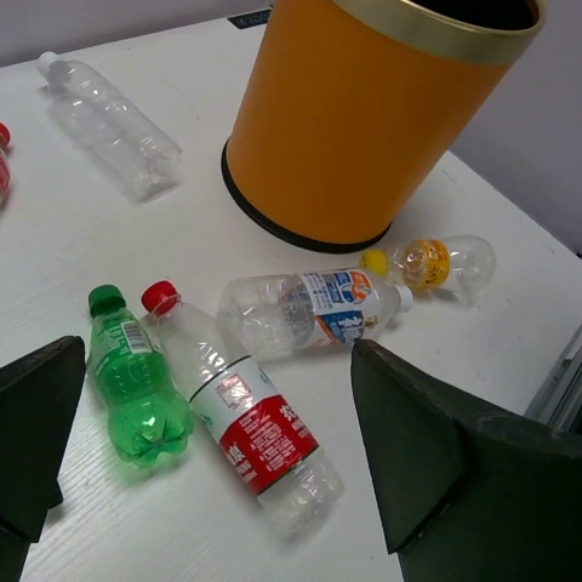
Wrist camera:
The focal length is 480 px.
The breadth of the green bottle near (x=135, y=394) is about 5.6 centimetres.
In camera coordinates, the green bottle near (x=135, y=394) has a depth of 34.5 centimetres.
